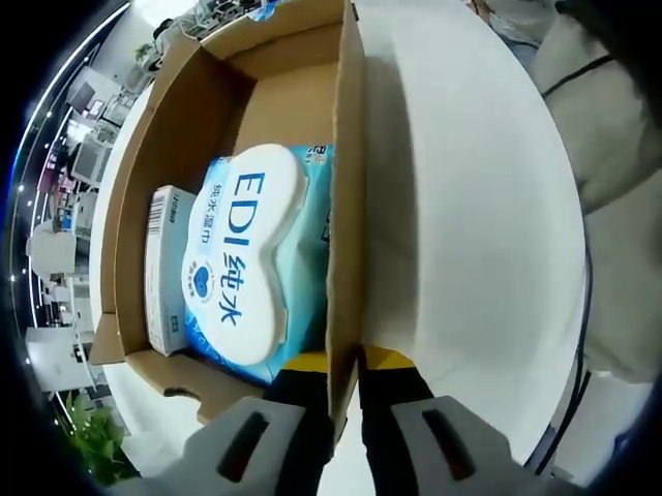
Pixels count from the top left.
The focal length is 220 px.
Does the camera see point (x=241, y=95) at a greater distance than point (x=253, y=363)?
Answer:
yes
Estimate the camera's range to the open shoe box at (x=259, y=134).
Answer:
6.7 in
distance camera point (x=479, y=142)
Answer:
4.9 in
Tell me the distance from the viewpoint to point (x=199, y=345).
Answer:
4.3 in
